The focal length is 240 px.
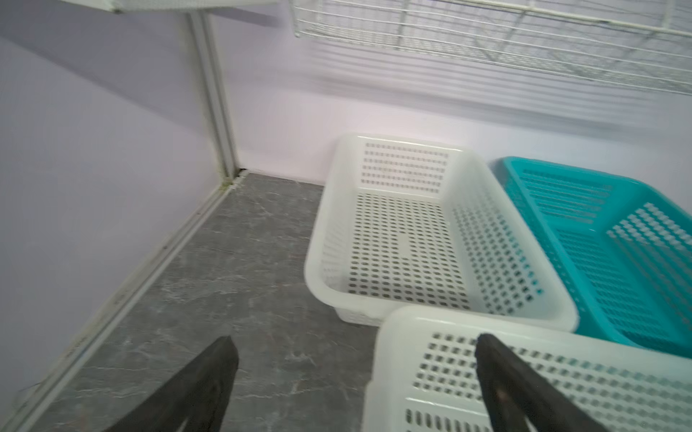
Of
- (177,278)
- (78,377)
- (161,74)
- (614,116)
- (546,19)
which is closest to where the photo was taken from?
(546,19)

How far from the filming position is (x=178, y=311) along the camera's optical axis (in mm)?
299

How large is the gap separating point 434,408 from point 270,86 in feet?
1.68

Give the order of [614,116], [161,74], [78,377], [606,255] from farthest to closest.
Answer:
[606,255]
[614,116]
[161,74]
[78,377]

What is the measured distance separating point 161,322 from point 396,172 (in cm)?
43.0

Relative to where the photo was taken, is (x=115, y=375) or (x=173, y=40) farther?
(x=173, y=40)

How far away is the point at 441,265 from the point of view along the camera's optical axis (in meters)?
0.38

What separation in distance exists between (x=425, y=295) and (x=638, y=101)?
1.511ft

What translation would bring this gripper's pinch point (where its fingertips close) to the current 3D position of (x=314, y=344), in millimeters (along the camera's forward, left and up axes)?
(191, 42, -94)

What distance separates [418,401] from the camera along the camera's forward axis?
24.4 centimetres

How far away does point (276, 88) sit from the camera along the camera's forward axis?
45.5cm

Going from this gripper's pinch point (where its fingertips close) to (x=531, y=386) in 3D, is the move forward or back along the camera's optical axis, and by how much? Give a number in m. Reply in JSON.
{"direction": "back", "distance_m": 0.026}

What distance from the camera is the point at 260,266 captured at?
35.8cm

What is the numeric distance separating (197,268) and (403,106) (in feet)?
1.38

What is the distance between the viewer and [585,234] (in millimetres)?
482

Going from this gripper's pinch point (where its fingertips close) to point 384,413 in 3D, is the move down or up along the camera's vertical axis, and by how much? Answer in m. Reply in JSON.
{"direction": "down", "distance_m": 0.070}

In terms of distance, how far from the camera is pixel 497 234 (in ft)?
1.12

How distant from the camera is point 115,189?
324mm

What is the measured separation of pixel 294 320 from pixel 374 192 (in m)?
0.29

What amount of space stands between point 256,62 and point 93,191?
0.30m

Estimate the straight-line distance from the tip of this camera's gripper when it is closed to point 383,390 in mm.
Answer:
98

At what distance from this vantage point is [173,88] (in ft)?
1.27

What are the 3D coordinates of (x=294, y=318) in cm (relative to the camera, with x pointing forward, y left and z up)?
(30.7, 7.1, -12.5)

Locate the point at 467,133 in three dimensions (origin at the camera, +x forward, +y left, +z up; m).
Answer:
(0.459, -0.221, 0.141)

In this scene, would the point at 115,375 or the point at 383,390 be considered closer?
the point at 383,390

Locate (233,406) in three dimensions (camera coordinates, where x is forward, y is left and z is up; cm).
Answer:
(23.7, 11.5, -17.7)

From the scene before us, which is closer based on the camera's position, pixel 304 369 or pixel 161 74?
pixel 304 369
